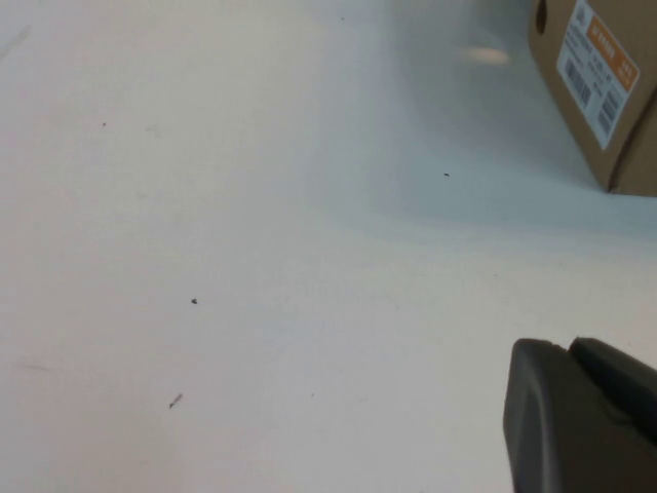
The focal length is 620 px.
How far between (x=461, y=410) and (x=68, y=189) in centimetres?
22.7

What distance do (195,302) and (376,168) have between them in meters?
0.138

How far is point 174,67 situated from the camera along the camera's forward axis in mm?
429

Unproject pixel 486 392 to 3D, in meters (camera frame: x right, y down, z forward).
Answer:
(0.066, 0.054, 0.255)

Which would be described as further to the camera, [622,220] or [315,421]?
[622,220]

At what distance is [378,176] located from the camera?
1.164ft

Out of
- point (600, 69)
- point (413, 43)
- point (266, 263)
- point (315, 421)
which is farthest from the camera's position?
point (413, 43)

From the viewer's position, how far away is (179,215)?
12.62 inches

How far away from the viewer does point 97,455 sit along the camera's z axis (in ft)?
0.740

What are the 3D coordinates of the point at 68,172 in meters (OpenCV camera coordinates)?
(-0.139, -0.048, 0.340)

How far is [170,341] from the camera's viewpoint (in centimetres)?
26.3

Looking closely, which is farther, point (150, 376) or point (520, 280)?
point (520, 280)

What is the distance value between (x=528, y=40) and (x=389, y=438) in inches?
13.91

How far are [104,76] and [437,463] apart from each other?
0.326 m

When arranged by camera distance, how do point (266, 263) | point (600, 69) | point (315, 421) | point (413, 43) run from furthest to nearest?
point (413, 43) → point (600, 69) → point (266, 263) → point (315, 421)

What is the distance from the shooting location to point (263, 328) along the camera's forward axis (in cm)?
27.2

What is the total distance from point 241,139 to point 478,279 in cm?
16.5

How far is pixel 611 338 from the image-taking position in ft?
0.919

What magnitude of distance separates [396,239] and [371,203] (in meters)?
0.030

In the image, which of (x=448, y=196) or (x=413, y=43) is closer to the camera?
(x=448, y=196)

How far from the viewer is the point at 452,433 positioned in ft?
0.790

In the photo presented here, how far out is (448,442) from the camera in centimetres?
23.8

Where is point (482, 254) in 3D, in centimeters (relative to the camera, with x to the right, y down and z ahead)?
(8.0, -0.3, 31.4)
